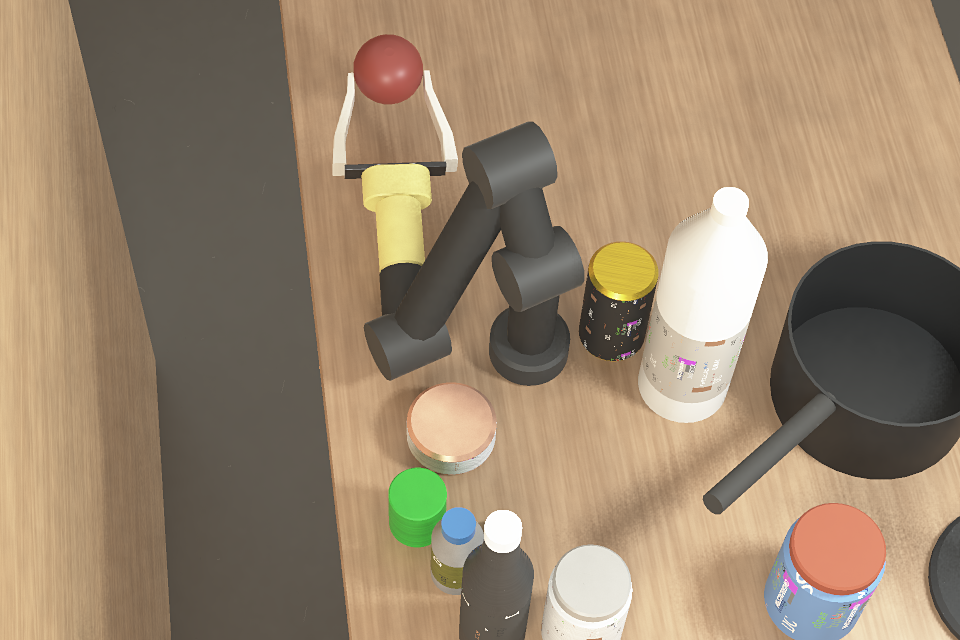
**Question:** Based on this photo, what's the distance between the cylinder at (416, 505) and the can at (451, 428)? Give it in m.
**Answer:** 0.10

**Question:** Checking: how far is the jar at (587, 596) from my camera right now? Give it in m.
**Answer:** 1.52

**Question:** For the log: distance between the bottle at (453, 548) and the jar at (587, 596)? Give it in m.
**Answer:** 0.13

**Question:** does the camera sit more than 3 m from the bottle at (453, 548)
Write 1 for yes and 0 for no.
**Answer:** 0

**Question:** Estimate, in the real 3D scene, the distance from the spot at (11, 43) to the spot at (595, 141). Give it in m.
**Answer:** 0.63

